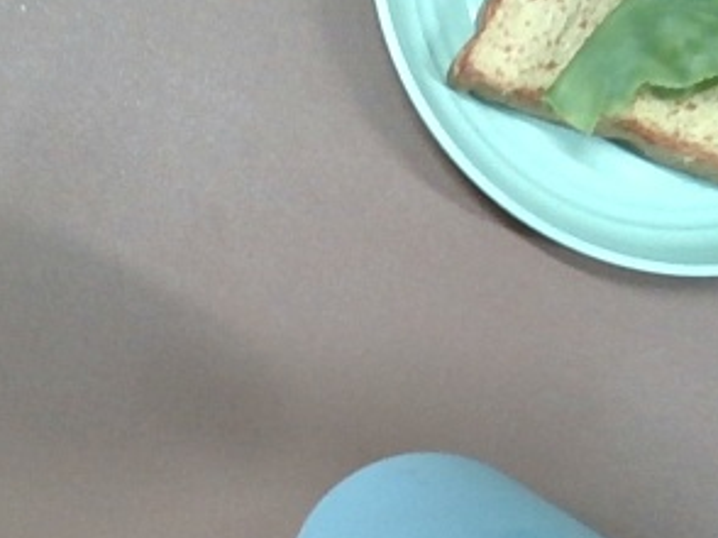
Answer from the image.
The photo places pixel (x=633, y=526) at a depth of 12 inches.
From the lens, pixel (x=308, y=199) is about 12 inches away.
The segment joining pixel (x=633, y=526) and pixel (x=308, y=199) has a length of 6 inches.
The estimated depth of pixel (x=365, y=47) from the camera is 12 inches.
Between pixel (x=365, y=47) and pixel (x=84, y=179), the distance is 4 inches.
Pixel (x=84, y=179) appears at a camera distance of 12 inches.
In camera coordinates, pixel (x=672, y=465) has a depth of 12 inches.
